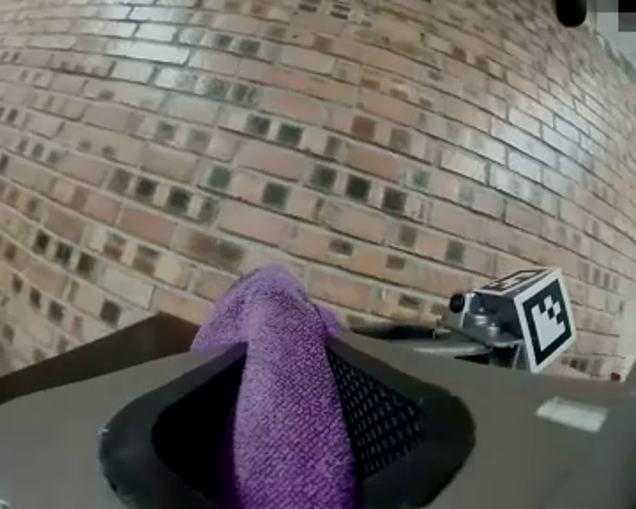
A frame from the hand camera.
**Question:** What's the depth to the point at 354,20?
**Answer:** ~480 mm.

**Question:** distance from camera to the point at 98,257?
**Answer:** ~407 mm.

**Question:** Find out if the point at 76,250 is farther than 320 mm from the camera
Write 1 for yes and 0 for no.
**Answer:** 1

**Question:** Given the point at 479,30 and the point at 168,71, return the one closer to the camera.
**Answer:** The point at 168,71.

